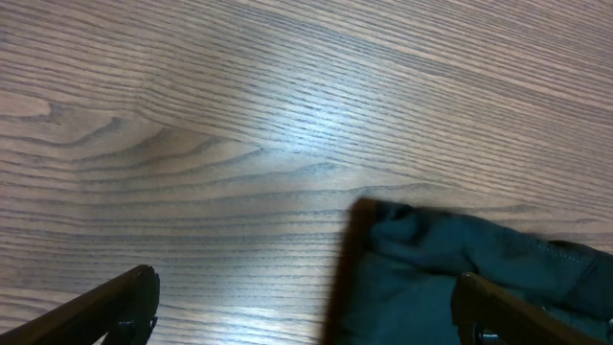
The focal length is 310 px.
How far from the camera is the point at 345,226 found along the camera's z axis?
23.8 centimetres

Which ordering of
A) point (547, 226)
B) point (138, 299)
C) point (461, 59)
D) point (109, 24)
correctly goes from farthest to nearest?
point (547, 226)
point (461, 59)
point (109, 24)
point (138, 299)

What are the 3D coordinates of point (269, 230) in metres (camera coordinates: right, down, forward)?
(-0.028, 0.042, 0.227)

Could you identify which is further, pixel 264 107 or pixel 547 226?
pixel 547 226

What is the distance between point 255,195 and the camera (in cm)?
22.2

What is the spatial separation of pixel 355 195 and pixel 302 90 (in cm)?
8.6

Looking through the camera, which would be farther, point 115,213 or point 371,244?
point 371,244

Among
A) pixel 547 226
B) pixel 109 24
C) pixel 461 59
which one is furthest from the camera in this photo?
pixel 547 226

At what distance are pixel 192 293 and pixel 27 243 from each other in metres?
0.11

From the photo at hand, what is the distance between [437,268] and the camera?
0.843ft

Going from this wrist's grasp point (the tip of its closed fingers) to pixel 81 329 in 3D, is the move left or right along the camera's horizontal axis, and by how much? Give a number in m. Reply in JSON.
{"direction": "left", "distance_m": 0.046}

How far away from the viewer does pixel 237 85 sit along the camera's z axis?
0.21m

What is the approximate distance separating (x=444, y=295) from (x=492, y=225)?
71 mm

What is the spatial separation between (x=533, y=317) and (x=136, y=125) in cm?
21.8

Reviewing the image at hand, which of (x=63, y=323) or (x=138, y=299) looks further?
(x=138, y=299)

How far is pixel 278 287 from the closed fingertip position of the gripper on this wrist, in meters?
0.15

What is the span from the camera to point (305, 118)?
22.1 cm

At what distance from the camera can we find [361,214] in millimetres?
239

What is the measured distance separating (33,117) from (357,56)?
0.21 m

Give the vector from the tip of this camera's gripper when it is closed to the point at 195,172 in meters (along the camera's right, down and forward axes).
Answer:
(-0.075, -0.035, 0.117)

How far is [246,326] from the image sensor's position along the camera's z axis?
0.23 metres

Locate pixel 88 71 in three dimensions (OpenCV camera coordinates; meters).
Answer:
(-0.136, -0.063, 0.191)

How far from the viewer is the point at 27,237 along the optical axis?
0.647ft

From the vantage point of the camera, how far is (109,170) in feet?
0.66

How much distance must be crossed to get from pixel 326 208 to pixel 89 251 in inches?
6.45

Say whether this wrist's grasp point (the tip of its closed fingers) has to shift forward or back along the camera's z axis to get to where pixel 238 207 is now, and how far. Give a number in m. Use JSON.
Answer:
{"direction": "forward", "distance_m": 0.125}

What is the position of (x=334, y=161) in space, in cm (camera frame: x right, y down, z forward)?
(2.0, -0.9, 22.9)
